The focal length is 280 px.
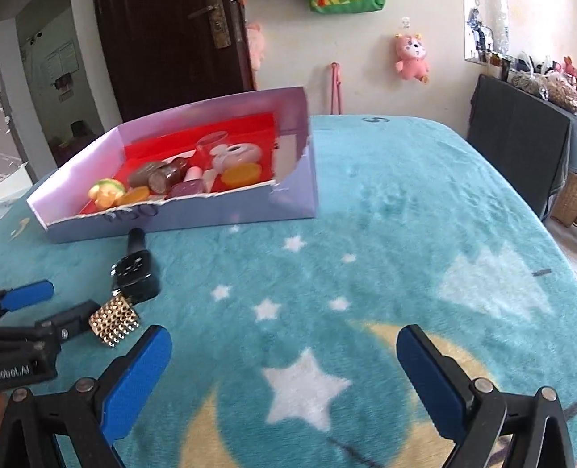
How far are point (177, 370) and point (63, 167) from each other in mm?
313

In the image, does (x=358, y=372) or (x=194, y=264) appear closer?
(x=358, y=372)

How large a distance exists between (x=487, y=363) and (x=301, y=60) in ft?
4.299

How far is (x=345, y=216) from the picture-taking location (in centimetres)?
21.6

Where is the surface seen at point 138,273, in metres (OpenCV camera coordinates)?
(-0.102, 0.026, 0.164)

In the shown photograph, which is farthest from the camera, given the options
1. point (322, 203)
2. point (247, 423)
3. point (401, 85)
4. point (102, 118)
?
point (102, 118)

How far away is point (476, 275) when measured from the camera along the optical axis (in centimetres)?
15.2

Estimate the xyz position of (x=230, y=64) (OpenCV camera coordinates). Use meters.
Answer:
(-0.206, -0.623, 0.849)

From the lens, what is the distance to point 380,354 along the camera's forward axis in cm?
12.5

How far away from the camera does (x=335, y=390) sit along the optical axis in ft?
0.375

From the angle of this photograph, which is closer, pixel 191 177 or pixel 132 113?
pixel 191 177

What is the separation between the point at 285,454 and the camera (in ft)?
0.301

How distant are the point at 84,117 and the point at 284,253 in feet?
15.185

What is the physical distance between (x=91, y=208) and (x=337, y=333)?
328 millimetres

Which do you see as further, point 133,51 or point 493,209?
point 133,51

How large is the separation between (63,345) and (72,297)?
0.051m

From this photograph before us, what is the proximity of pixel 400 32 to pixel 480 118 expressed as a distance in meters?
0.578

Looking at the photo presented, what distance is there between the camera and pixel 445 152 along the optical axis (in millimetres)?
300

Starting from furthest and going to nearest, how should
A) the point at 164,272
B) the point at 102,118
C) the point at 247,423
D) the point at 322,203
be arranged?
the point at 102,118 → the point at 322,203 → the point at 164,272 → the point at 247,423

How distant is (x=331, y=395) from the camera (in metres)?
0.112

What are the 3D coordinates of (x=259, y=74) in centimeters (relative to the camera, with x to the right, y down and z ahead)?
(-13.4, -76.1, 113.7)

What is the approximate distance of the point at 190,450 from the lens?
0.307 feet

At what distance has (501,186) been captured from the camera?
0.232 m
